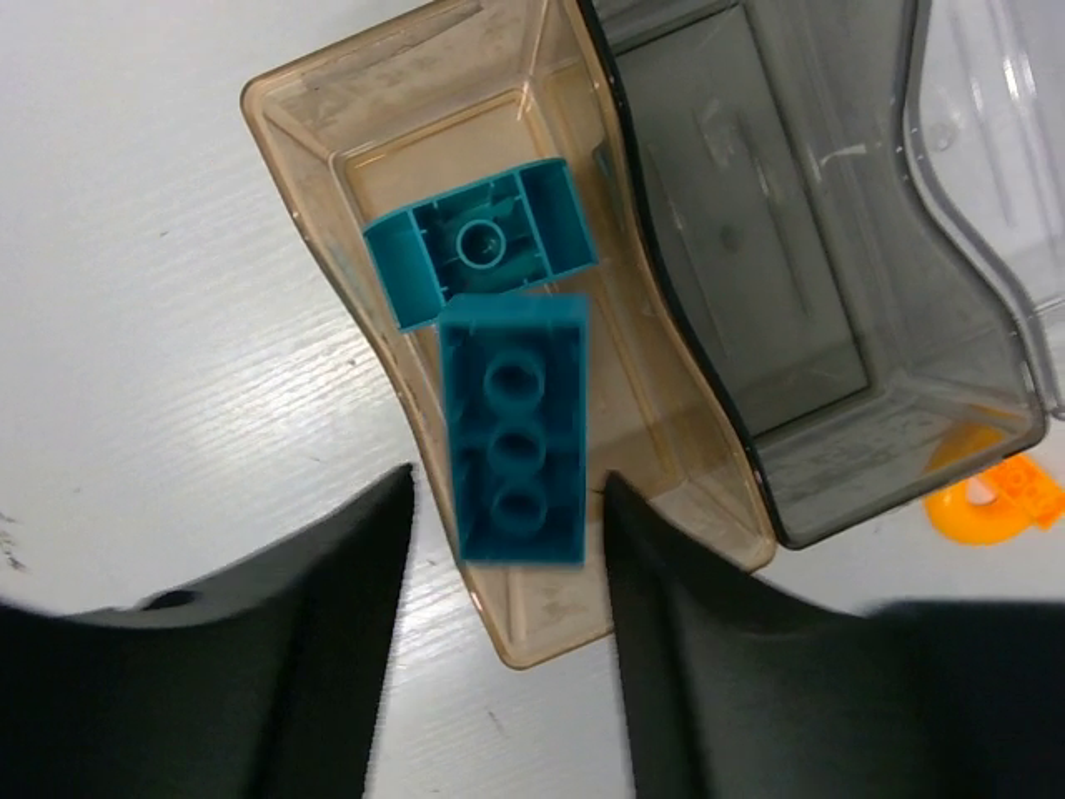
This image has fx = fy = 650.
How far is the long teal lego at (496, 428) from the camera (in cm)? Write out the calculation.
Physical size ≈ 2.9 cm
Endpoints: (446, 428), (586, 428)
Apparent size = 586 - 446 = 140 px
Depth = focal length * physical size / apparent size = 650 * 2.9 / 140 = 13.5 cm
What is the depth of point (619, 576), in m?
0.110
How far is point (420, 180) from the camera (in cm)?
21.4
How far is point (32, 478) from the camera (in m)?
0.223
